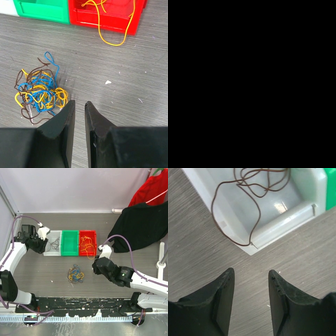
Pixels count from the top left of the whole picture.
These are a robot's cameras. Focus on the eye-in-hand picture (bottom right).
Q: Determine the left-right offset of the white bin located at (286, 220) from the fingertips. Measure in inches. Format: JSON Use signs: + is left.
A: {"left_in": -2}
Q: Would the hand remain short of the white bin located at (286, 220) following a 4 in forward move along its axis? Format: JSON
A: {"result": false}
